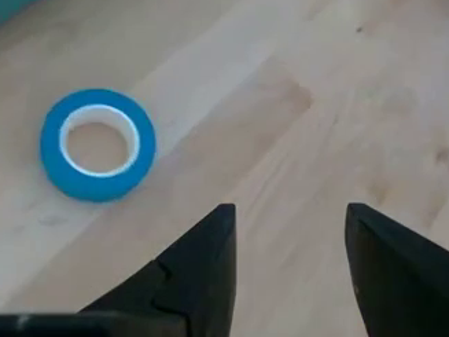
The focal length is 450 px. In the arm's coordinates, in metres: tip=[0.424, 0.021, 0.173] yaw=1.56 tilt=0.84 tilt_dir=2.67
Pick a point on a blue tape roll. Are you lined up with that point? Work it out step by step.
Blue tape roll: pixel (89, 106)
Spot straight below the gripper: (132, 276)
Error right in the picture ≈ -0.038 m
Error up in the picture ≈ 0.089 m
Picture right, in the arm's axes = (cos(yaw), sin(yaw)) = (cos(1.56), sin(1.56)) = (0.011, 1.000)
Picture up, in the arm's axes = (-sin(yaw), cos(yaw)) = (-1.000, 0.011)
Move = error right × picture right + error up × picture up = -0.038 × (0.011, 1.000) + 0.089 × (-1.000, 0.011) = (-0.089, -0.037) m
Goal = tip + move = (0.424, 0.021) + (-0.089, -0.037) = (0.335, -0.016) m
Length of the move = √((-0.089)² + (-0.037)²) = 0.096 m
Lined up (within 0.02 m)? 0.096 ≥ 0.02, so no
